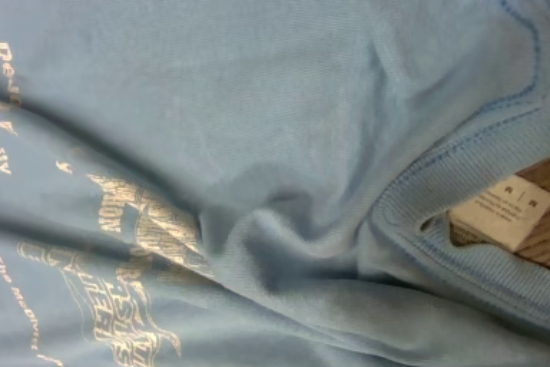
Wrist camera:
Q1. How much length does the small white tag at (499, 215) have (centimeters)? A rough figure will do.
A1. I'd guess 3 centimeters.

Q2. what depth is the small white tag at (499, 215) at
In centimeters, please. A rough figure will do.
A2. 16 centimeters or so.

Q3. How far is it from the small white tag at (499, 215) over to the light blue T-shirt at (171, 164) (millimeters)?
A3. approx 130 millimeters

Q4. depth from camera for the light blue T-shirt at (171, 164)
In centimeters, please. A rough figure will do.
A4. Its depth is about 19 centimeters.

